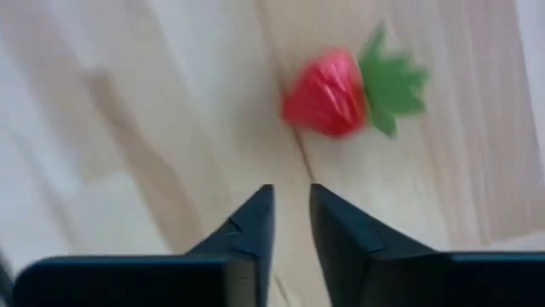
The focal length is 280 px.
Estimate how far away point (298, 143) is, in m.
0.125
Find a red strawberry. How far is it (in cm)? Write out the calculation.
Pixel: (324, 107)
Opposite edges: (289, 93), (363, 93)
Apparent span = 363 - 289 = 74 px
Real span: about 3.0 cm
Distance = focal length * real span / apparent span = 280 * 3.0 / 74 = 11.4 cm
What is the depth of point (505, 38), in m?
0.107
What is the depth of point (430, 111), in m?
0.116
